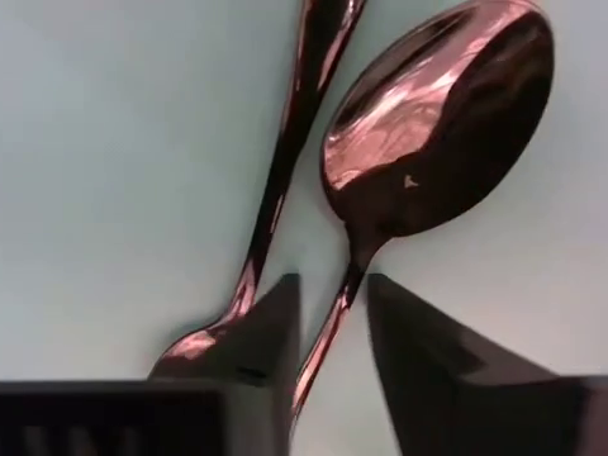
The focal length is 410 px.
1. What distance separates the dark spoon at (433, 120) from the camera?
78 mm
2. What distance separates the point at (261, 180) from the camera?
85 mm
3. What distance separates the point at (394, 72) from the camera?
74 mm
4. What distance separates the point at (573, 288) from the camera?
106 mm
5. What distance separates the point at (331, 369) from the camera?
112 mm
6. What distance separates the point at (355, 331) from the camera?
106 mm
